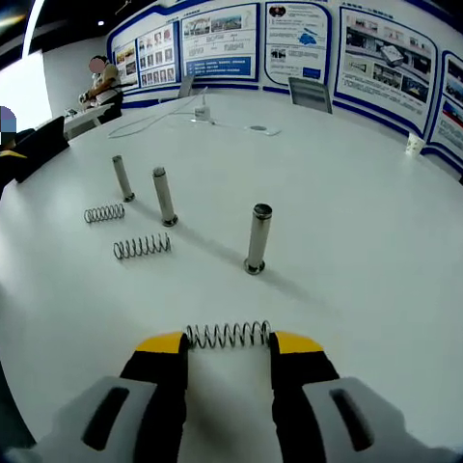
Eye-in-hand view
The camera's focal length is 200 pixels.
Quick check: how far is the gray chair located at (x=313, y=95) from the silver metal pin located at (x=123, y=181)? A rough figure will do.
~150 centimetres

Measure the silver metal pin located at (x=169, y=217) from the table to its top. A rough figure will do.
~6 centimetres

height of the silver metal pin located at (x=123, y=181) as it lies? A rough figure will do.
~5 centimetres

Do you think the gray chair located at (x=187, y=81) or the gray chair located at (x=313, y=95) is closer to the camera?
the gray chair located at (x=313, y=95)

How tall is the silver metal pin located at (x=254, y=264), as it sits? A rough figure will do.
~6 centimetres

